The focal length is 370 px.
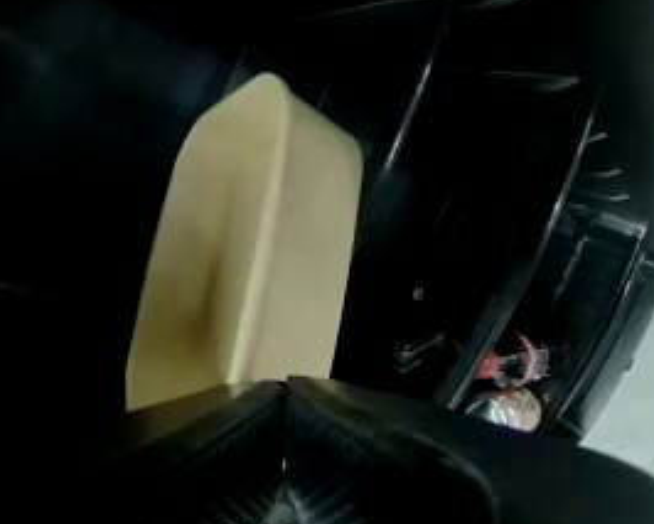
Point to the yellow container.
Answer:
[242,225]

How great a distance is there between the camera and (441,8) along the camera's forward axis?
13.0cm

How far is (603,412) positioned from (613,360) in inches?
3.66

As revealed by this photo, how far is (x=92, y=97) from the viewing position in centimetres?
25.4

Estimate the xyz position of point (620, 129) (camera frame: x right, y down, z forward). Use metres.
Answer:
(0.183, -0.073, 0.188)

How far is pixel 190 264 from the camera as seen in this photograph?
17.3 centimetres

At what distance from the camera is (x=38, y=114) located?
0.778 feet

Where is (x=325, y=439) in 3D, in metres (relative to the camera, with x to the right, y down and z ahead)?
(0.000, 0.047, 0.097)

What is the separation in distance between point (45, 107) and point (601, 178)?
1.642ft

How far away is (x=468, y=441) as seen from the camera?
2.87 inches

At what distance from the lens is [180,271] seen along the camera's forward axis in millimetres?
174

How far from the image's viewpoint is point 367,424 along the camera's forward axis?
0.278 ft

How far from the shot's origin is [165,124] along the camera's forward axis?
0.297m
